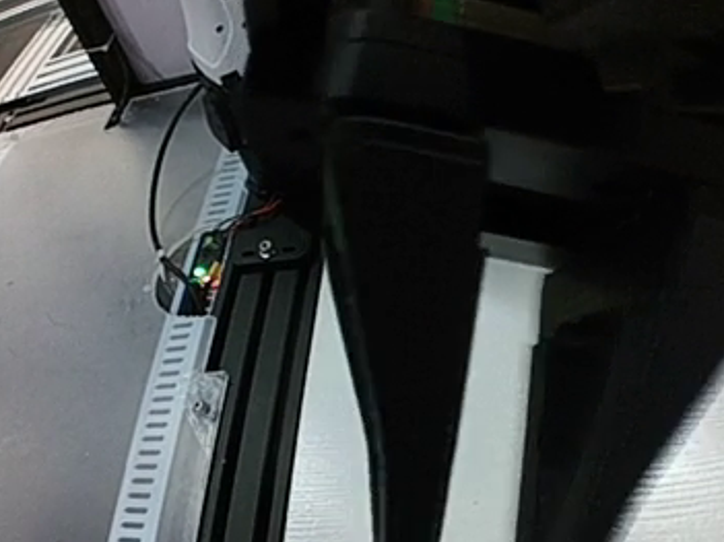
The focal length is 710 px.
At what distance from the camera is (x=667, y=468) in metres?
0.371

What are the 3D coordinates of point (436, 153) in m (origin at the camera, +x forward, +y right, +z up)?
(0.083, 0.009, 0.014)

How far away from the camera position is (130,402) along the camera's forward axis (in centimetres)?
51.0

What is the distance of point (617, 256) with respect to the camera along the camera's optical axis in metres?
0.094

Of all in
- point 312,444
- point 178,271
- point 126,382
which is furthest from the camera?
point 178,271

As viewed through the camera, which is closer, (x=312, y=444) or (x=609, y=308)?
(x=609, y=308)

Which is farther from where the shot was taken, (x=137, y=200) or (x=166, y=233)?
(x=137, y=200)

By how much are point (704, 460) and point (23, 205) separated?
0.708 metres

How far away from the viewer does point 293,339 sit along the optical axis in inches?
20.04

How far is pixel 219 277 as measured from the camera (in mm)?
570

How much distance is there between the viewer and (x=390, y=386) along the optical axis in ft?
0.293

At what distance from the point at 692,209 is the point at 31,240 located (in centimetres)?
71.1

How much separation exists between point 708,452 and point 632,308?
0.341 metres

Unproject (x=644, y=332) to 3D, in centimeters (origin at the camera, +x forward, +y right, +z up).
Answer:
(8.8, 3.7, -0.8)

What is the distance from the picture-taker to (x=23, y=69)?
0.969 m

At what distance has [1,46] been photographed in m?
3.250

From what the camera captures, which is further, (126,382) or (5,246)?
(5,246)

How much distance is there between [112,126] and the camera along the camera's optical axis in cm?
78.0

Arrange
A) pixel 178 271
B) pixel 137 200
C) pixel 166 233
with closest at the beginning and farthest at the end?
pixel 178 271
pixel 166 233
pixel 137 200

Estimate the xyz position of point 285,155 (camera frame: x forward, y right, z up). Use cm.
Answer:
(10.1, -1.1, 1.7)

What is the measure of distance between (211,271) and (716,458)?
1.337 feet

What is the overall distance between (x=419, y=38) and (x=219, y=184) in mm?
583

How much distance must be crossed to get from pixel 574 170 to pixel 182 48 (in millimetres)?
753
